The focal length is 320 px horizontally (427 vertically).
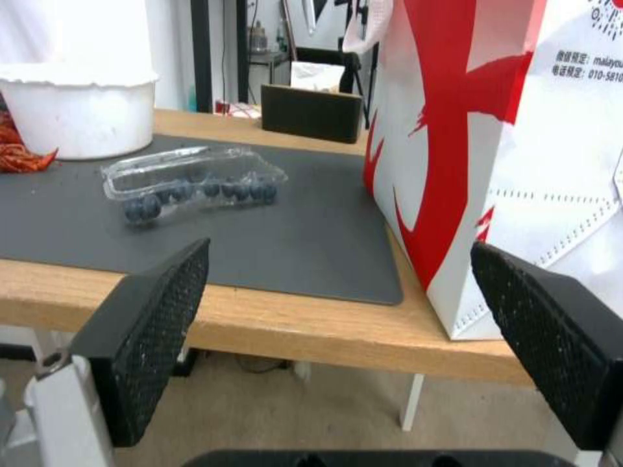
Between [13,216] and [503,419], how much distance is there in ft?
4.751

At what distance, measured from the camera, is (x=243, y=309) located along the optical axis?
25.2 centimetres

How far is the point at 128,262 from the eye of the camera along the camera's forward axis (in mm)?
296

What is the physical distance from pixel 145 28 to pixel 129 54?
0.070m

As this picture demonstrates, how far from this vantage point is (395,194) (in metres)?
0.321

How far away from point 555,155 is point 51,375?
0.796ft

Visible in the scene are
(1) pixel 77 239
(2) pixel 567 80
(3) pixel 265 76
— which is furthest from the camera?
(3) pixel 265 76

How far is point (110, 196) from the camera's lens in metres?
0.364

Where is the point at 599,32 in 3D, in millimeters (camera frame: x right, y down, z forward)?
(157, -84, 170)

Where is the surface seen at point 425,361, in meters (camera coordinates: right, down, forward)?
(0.082, 0.067, 0.225)

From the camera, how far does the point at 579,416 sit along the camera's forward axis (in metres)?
0.072

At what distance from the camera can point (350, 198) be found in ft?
1.496

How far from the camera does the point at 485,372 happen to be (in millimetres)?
222

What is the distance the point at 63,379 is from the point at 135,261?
0.862ft

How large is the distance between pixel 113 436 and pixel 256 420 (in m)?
1.096

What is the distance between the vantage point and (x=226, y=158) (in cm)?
46.4

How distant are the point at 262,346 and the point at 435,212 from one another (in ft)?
0.512

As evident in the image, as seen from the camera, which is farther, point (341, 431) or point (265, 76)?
point (265, 76)

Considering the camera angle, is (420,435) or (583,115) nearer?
(583,115)

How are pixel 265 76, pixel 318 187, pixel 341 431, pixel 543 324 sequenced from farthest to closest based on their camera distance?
1. pixel 265 76
2. pixel 341 431
3. pixel 318 187
4. pixel 543 324

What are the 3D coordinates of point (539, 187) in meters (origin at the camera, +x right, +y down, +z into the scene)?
(0.141, -0.023, 0.192)

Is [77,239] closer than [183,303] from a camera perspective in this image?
No

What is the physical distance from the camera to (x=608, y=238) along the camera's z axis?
0.209 metres
